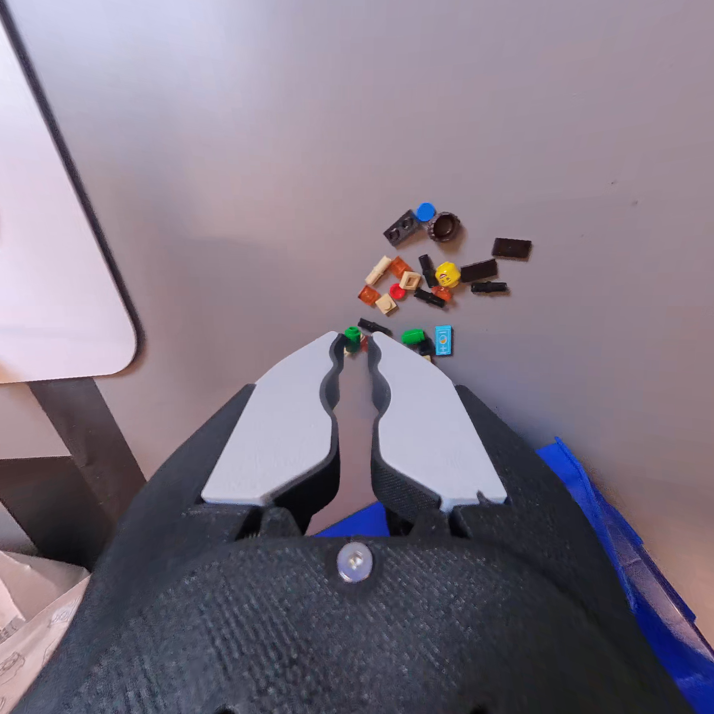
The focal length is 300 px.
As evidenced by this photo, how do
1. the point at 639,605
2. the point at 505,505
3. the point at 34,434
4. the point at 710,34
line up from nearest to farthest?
the point at 505,505, the point at 710,34, the point at 639,605, the point at 34,434

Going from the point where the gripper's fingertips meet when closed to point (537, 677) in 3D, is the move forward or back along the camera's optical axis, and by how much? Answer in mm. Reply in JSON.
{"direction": "back", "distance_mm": 105}

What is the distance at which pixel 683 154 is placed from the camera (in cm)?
12.4

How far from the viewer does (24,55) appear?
12.7 centimetres

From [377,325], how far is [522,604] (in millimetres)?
128

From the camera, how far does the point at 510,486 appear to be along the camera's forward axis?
6.6cm

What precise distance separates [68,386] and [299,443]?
0.687 ft

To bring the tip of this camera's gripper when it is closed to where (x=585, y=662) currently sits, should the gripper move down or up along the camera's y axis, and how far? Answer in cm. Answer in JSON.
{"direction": "down", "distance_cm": 5.0}

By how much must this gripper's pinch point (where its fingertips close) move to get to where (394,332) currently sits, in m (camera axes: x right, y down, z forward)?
(0.021, -0.005, 0.021)

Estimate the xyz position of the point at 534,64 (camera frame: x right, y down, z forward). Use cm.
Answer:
(6.9, -11.4, 11.6)

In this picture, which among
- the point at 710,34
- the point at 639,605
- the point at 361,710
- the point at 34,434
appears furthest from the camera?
the point at 34,434

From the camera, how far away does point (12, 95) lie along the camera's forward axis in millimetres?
129

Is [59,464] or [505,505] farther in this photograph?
[59,464]

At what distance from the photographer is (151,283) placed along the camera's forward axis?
16.3cm

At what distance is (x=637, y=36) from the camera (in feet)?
0.36

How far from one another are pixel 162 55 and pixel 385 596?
7.78 inches

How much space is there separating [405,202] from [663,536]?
0.28 m

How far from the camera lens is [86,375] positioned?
0.608 ft

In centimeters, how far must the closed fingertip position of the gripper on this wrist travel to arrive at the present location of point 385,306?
2.5

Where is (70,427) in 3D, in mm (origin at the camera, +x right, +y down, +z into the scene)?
(-199, 49, 208)

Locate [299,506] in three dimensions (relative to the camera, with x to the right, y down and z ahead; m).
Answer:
(-0.013, 0.035, 0.069)

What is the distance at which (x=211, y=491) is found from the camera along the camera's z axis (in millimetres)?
64

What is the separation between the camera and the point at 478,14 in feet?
0.37

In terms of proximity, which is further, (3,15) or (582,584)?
(3,15)

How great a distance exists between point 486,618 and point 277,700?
0.03m

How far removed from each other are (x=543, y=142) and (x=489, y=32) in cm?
4.5

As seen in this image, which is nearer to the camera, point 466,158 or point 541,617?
point 541,617
